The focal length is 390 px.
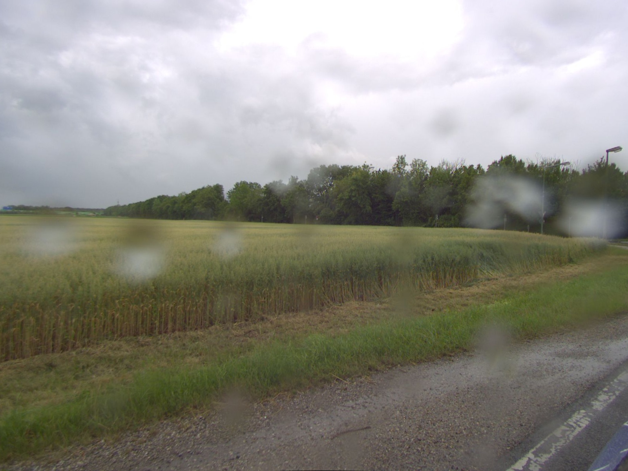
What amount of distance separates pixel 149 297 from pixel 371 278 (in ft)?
15.9

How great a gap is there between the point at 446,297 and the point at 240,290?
4.72m

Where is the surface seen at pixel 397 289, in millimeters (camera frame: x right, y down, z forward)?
(2036, 1257, 9491)

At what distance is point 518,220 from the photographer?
59402mm

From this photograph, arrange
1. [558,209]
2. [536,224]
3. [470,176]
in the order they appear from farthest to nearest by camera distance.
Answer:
1. [470,176]
2. [536,224]
3. [558,209]

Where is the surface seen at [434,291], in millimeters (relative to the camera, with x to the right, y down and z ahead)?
(2956, 1328, 9485)

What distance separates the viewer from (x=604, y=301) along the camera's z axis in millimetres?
7166

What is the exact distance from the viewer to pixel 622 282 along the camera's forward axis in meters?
9.11

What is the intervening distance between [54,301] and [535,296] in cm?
859

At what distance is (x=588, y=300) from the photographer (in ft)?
23.8

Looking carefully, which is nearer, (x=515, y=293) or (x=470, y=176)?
(x=515, y=293)

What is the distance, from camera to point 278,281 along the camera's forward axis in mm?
7613

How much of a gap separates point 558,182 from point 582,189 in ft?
10.2

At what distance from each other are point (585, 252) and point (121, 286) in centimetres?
1969

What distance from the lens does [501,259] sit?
14.1m

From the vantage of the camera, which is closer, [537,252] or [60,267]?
[60,267]

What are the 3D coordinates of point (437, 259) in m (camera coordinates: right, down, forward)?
(3.27, 0.60, 10.20)

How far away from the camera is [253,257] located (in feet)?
26.6

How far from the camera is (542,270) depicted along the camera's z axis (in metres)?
13.4

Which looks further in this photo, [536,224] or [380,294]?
[536,224]

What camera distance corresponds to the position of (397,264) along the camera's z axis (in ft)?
31.9

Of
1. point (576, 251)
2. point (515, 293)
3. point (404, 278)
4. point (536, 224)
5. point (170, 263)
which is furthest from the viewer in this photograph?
point (536, 224)

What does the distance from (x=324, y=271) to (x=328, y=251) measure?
2.42 ft
